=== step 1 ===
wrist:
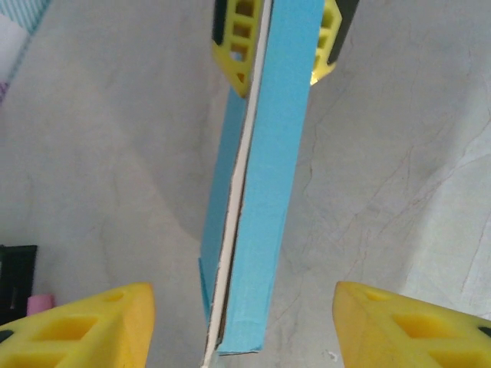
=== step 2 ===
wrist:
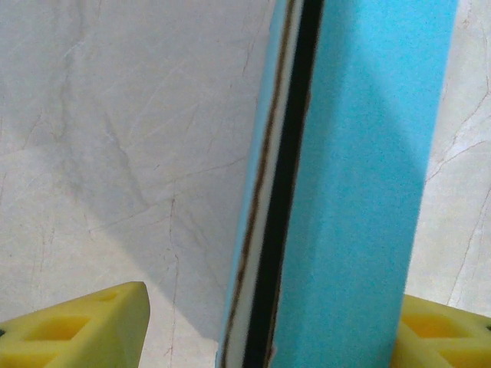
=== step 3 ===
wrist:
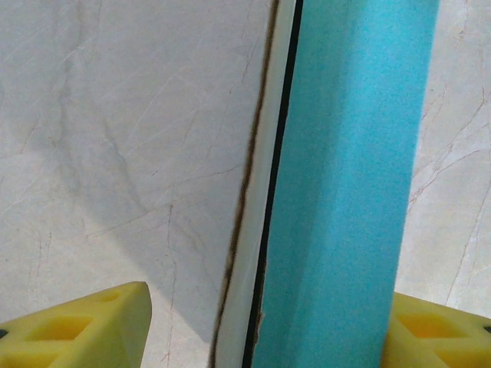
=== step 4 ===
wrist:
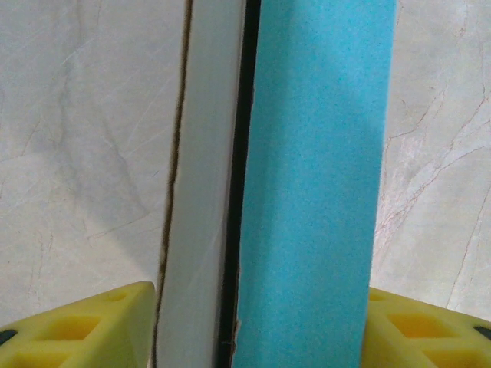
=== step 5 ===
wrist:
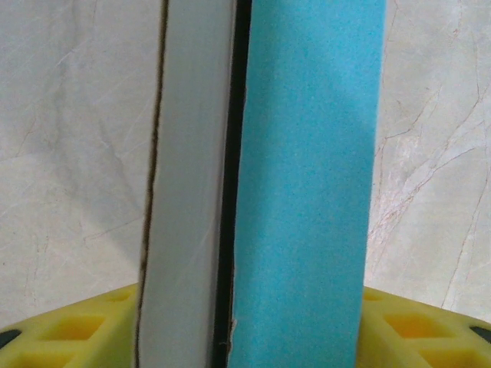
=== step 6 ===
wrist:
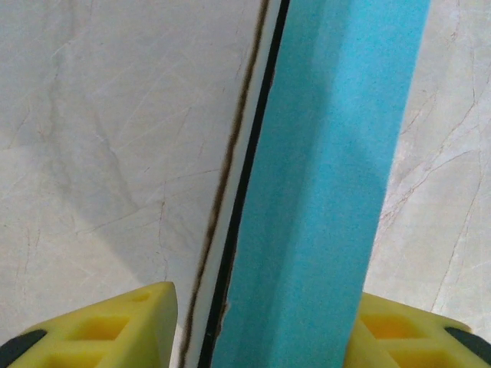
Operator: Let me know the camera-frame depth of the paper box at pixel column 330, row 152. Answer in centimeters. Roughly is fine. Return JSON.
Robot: {"result_cm": 6}
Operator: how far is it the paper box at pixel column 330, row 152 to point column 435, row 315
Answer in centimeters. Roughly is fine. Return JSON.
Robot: {"result_cm": 5}
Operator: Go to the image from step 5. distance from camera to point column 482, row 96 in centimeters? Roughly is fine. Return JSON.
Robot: {"result_cm": 19}
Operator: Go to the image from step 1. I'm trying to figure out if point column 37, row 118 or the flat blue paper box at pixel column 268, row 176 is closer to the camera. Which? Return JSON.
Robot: {"result": "flat blue paper box at pixel column 268, row 176"}
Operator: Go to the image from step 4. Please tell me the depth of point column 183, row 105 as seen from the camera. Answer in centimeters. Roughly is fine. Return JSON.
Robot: {"result_cm": 18}
